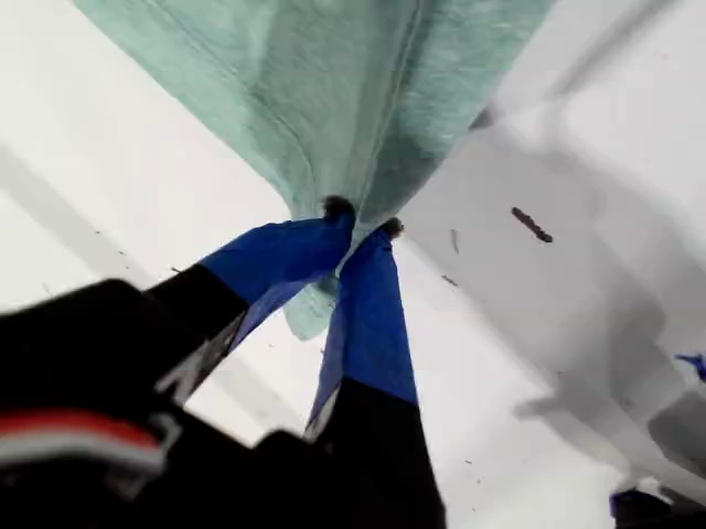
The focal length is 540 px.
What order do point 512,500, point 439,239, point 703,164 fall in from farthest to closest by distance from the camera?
point 512,500
point 439,239
point 703,164

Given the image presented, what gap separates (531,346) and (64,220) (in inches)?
9.50

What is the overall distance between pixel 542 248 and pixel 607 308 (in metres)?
0.030

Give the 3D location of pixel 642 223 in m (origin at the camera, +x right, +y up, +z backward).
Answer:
(0.087, 0.013, -0.163)

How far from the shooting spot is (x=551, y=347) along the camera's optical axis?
0.203m

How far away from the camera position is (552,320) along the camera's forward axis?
196mm

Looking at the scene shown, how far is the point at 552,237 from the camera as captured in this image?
17.8cm

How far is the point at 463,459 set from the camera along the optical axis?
0.258 metres

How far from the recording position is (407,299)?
0.220 meters

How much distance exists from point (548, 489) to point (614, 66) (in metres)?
0.185

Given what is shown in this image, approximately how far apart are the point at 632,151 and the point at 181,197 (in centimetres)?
18.0

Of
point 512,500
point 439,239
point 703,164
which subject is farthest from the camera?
point 512,500

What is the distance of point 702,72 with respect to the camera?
133 millimetres

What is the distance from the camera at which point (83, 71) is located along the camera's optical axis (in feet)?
0.739

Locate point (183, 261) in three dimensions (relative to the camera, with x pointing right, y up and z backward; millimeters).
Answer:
(-82, 2, -269)

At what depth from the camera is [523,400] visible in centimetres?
22.3

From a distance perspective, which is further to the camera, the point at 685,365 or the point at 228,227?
the point at 228,227

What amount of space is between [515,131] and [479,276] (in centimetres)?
5.7

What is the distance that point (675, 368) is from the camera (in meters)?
0.184

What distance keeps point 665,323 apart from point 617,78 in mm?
82

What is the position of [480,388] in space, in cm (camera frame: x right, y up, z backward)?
(5.5, -5.2, -23.0)

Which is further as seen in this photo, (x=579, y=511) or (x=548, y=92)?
(x=579, y=511)

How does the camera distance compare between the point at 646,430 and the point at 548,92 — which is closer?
the point at 548,92
